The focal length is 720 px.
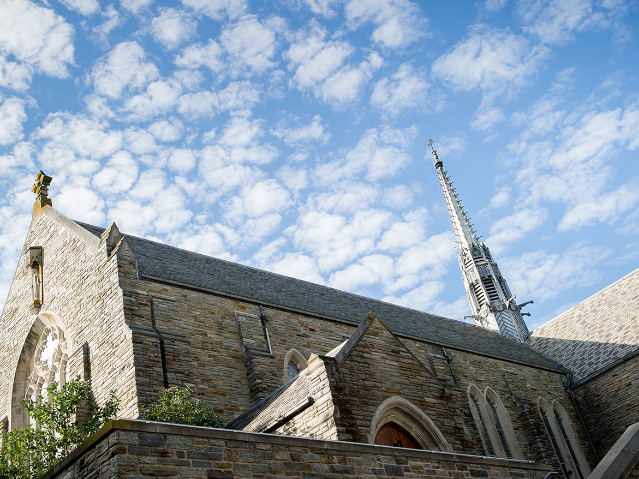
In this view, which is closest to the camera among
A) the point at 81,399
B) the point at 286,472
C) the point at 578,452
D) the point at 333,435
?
the point at 286,472

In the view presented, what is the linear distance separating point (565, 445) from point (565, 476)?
6.09 ft

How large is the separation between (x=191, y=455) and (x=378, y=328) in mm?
6523

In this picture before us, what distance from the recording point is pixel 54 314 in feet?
66.5

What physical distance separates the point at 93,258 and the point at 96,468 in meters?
11.6

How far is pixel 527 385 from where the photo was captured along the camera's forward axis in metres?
28.1

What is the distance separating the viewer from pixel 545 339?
36.0 metres

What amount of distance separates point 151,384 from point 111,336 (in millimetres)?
2000

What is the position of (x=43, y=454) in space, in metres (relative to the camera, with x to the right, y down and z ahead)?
(-5.43, 4.23, 14.08)

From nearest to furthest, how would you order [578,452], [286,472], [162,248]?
[286,472] → [162,248] → [578,452]

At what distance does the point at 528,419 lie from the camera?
25.2 m

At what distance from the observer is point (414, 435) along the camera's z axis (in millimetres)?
14092

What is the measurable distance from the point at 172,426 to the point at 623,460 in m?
8.48

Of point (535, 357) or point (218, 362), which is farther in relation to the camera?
point (535, 357)

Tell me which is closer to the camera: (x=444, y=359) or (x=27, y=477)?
(x=27, y=477)

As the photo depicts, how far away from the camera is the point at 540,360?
3181cm

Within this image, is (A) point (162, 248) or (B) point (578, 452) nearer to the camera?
(A) point (162, 248)

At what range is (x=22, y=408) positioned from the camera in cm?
1973

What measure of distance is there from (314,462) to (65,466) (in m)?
3.27

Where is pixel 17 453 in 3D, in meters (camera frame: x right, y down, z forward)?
(-5.87, 4.15, 13.89)

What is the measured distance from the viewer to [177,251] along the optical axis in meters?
23.9

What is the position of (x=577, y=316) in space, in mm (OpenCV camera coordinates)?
(12532, 3756, 35496)

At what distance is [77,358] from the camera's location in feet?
59.3
